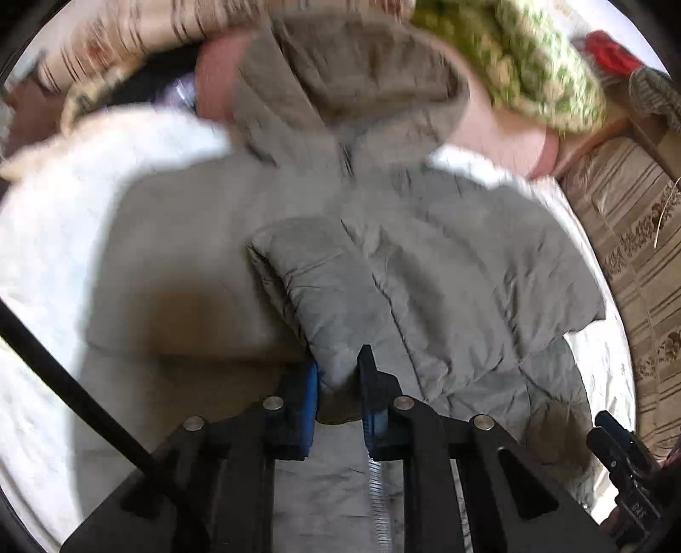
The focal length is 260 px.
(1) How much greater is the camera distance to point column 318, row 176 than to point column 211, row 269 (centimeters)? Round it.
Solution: 10 centimeters
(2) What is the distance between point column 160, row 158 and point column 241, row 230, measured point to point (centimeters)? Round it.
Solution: 25 centimeters
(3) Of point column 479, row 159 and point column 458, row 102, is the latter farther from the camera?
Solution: no
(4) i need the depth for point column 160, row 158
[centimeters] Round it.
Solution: 27 centimeters
